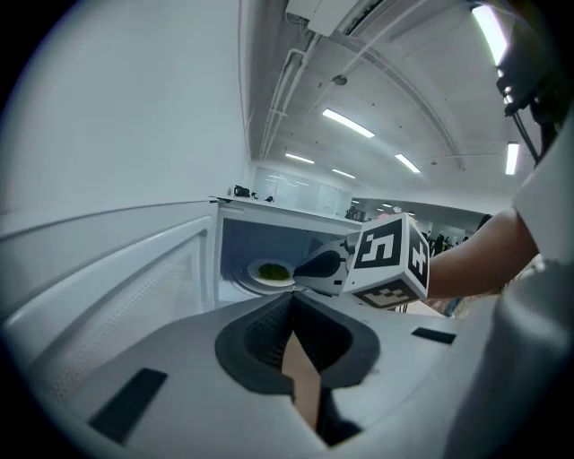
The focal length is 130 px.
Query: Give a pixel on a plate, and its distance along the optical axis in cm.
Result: (x=255, y=275), 35 cm
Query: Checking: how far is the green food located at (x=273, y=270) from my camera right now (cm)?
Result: 40 cm.
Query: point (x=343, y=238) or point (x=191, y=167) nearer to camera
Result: Point (x=343, y=238).
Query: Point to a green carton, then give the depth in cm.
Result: Not in this picture.
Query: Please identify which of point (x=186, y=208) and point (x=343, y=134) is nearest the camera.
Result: Point (x=186, y=208).
